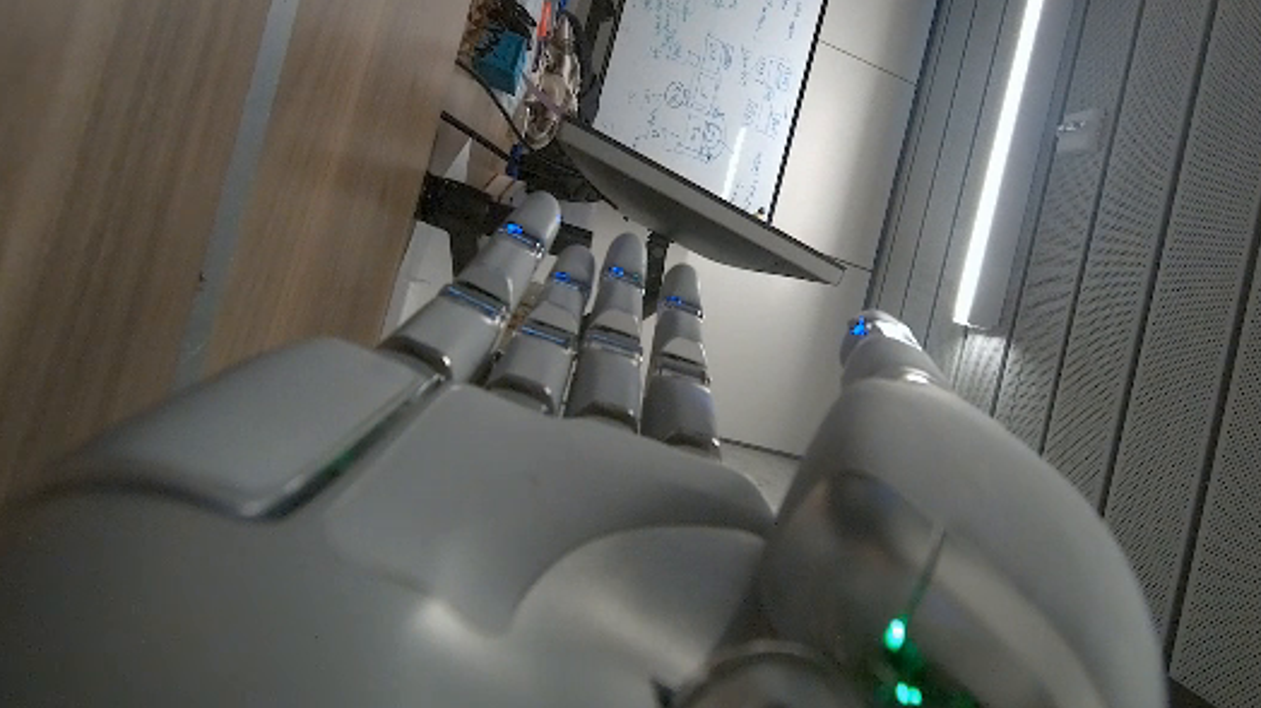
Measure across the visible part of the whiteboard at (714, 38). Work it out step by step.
Physical size ≈ 75.2 cm
Opposite edges: (622, 14), (806, 62)
Size in pixels = √((806 - 622)² + (62 - 14)²) = 190 px
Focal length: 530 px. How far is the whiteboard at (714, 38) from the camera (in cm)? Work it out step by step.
Distance = focal length × physical size / size in pixels = 530 × 75.2 / 190 = 209.8 cm
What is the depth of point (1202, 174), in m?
1.333
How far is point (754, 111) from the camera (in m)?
2.142
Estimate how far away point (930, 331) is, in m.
2.104
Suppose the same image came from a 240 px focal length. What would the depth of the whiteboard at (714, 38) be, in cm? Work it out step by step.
Distance = focal length × physical size / size in pixels = 240 × 75.2 / 190 = 95.0 cm
